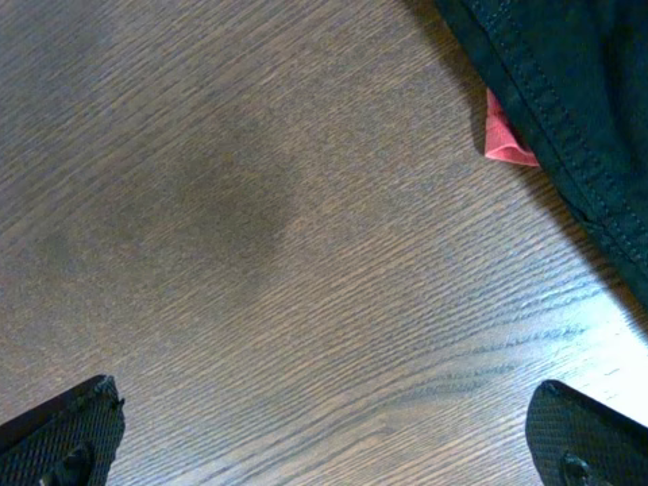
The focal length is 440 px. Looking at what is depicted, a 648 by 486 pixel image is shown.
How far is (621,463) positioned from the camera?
6.7 centimetres

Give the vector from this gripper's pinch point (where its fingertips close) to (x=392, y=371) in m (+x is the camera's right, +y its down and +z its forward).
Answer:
(0.032, 0.025, 0.107)

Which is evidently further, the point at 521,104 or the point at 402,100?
the point at 402,100

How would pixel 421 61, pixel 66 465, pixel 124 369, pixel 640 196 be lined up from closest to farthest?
pixel 66 465 → pixel 640 196 → pixel 421 61 → pixel 124 369

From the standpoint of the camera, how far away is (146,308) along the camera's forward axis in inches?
8.57

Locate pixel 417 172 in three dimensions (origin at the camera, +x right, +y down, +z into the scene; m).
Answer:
(0.042, -0.032, 0.195)

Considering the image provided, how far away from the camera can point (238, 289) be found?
0.690 ft

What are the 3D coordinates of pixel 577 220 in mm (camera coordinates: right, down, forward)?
(104, -9, 179)

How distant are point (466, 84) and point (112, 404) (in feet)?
0.585

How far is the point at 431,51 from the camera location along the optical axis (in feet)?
0.629

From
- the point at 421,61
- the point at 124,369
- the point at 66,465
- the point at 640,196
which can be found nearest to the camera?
the point at 66,465

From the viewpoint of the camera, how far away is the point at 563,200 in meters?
0.177

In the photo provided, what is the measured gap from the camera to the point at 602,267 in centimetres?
18.7

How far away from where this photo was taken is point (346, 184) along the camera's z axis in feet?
0.657

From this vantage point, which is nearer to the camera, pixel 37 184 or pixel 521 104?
pixel 521 104

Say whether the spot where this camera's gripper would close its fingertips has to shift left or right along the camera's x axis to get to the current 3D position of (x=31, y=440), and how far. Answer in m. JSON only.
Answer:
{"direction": "left", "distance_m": 0.045}

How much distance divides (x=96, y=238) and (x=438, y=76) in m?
0.181

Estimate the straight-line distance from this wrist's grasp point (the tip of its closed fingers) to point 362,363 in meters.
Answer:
0.113

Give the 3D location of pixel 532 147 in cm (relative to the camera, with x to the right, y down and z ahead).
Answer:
(8.4, -3.8, 17.4)

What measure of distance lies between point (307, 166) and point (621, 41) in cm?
13.5

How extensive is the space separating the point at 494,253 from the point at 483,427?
3.12 inches

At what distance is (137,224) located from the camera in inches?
8.49

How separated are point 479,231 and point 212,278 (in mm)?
126

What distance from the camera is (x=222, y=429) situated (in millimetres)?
216

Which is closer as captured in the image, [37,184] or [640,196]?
[640,196]

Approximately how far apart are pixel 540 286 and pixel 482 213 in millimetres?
41

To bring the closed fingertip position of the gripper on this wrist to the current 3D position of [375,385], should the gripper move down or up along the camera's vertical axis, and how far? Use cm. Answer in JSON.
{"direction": "down", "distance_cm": 3.2}
